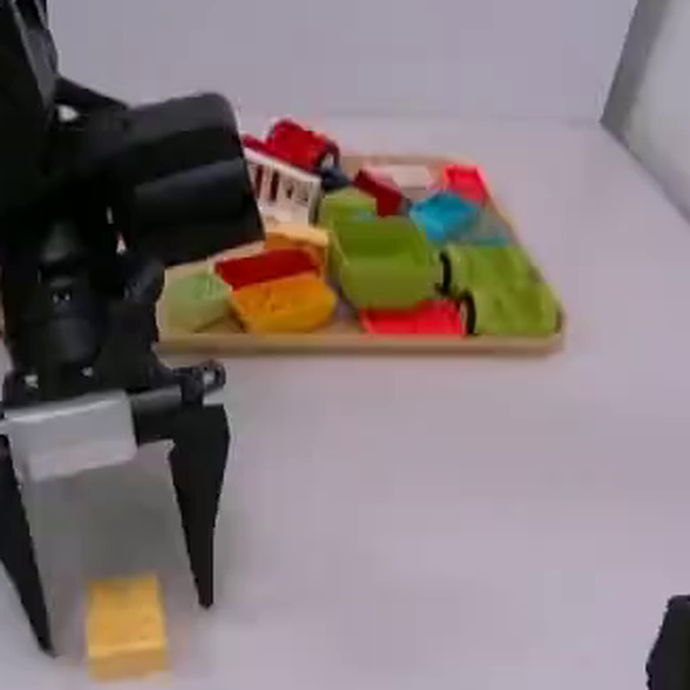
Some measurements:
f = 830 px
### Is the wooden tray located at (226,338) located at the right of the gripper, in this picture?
No.

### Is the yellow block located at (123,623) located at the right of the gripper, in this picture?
No.

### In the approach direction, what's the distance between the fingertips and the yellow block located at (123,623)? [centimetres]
19 centimetres.

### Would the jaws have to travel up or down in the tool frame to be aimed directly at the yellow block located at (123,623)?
Down.

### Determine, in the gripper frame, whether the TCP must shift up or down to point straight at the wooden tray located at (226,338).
Down.

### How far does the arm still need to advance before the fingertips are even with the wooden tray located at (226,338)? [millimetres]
390 millimetres.

